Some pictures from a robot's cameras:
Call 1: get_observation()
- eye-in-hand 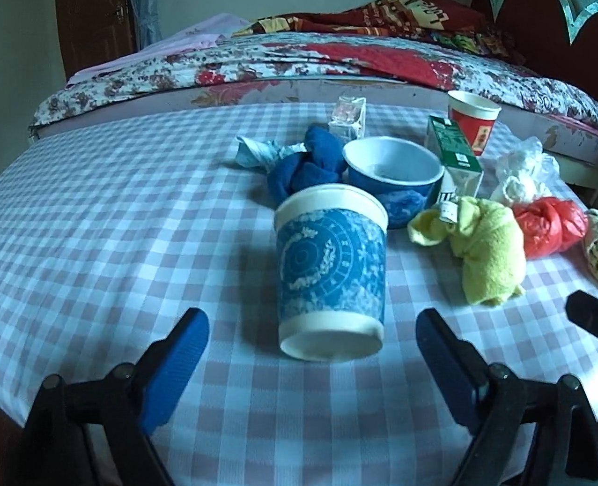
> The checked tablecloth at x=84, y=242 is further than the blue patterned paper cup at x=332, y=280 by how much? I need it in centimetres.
10.0
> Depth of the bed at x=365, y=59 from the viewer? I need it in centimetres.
48.1
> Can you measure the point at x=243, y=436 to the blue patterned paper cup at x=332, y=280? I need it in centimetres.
9.6
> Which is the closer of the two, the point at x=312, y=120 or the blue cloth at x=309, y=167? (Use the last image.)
blue cloth at x=309, y=167
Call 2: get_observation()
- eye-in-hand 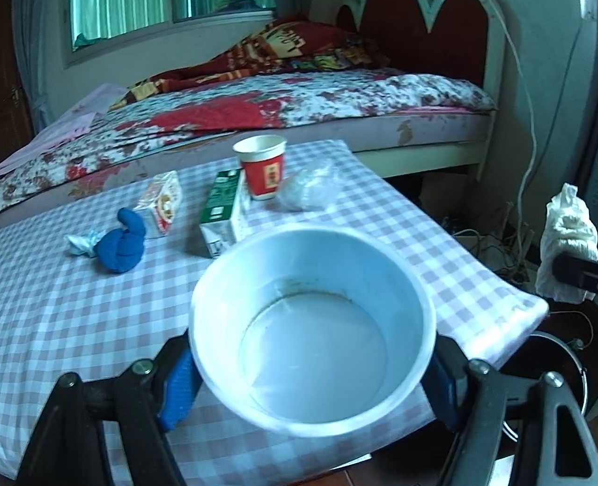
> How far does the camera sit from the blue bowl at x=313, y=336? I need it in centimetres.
12.2
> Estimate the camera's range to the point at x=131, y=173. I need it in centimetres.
56.3
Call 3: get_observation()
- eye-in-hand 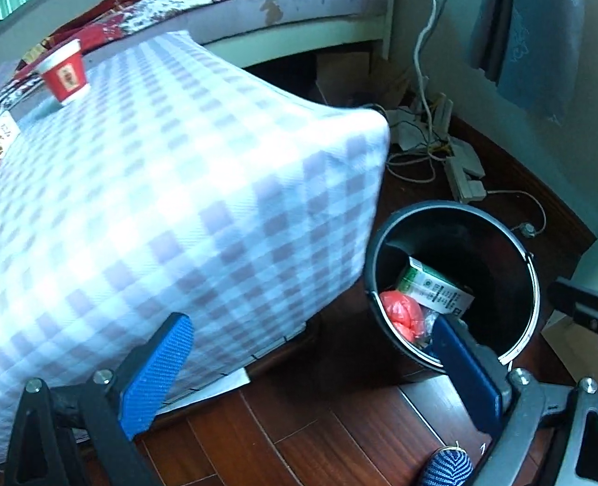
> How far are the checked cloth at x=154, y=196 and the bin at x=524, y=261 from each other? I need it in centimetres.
41.9
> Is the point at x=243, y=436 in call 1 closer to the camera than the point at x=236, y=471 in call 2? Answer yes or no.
Yes
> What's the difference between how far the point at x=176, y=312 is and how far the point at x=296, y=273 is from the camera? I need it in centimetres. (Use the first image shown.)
4.0
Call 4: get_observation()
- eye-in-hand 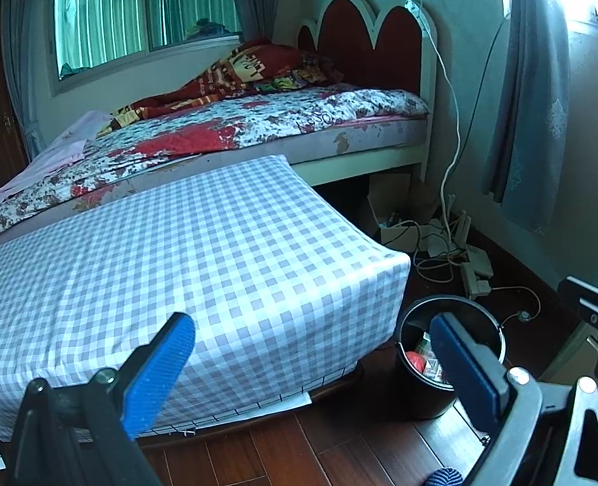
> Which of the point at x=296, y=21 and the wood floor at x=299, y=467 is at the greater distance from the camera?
point at x=296, y=21
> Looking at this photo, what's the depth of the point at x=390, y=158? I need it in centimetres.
107.8
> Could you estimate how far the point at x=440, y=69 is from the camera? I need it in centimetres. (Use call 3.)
72.0
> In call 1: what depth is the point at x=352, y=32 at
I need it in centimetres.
102.0
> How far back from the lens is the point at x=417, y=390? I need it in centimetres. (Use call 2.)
18.5
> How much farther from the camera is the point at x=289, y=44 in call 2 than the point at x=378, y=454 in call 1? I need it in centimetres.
106.8
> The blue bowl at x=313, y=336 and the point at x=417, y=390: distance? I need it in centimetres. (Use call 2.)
12.7
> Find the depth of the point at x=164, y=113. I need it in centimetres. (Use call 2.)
63.0
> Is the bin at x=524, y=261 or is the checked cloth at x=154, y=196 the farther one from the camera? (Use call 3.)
bin
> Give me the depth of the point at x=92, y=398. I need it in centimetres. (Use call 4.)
5.9
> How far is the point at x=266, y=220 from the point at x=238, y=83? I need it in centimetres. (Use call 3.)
11.3
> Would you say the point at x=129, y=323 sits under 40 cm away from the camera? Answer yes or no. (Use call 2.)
Yes
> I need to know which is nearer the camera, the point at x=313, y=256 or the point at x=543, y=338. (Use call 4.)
point at x=313, y=256
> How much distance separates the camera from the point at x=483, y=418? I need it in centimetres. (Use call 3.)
6.0
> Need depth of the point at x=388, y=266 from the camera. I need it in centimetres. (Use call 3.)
43.9
